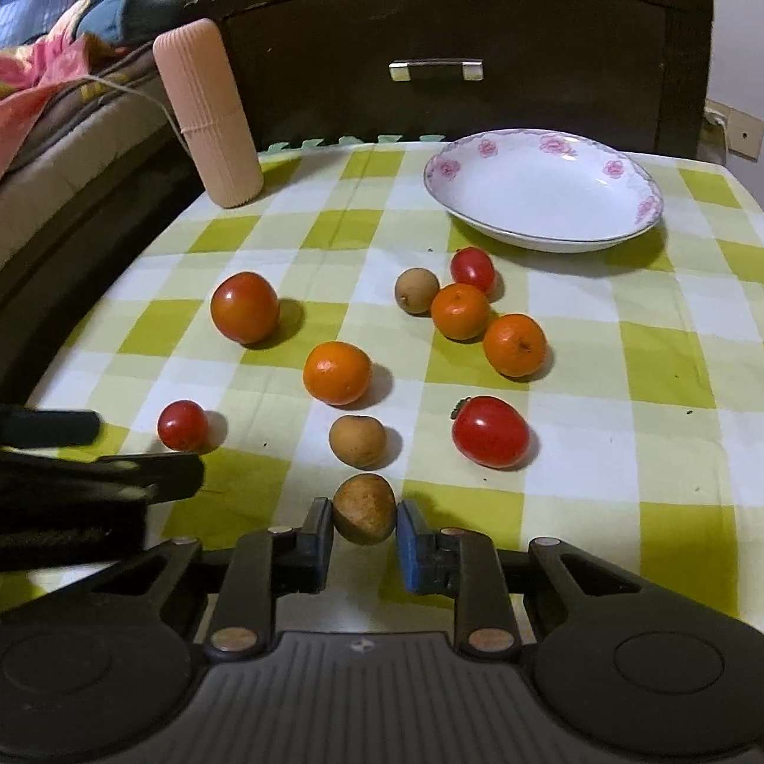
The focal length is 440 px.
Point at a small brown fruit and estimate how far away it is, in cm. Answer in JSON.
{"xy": [364, 509], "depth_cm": 13.5}
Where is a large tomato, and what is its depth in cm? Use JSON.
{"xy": [245, 307], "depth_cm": 24.0}
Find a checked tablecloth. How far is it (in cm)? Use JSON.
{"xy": [652, 365], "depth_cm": 20.6}
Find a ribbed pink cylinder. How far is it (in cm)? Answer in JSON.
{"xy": [208, 112], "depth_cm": 29.3}
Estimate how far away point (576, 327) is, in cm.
23.1
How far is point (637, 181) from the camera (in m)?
0.260
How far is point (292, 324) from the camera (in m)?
0.272
